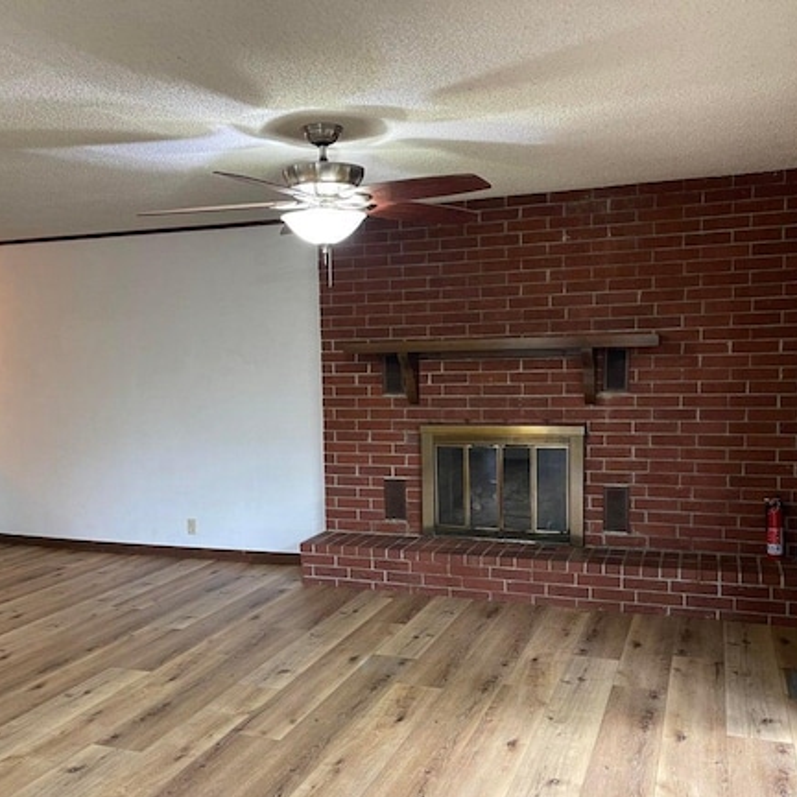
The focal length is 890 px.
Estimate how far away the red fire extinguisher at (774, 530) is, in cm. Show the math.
Edge pixels: (773, 497), (775, 557)
Real size: about 30.5 cm
Size in the image = sqrt((775 - 773)^2 + (557 - 497)^2) = 60 px
Depth = focal length * real size / size in the image = 890 * 30.5 / 60 = 452.4 cm
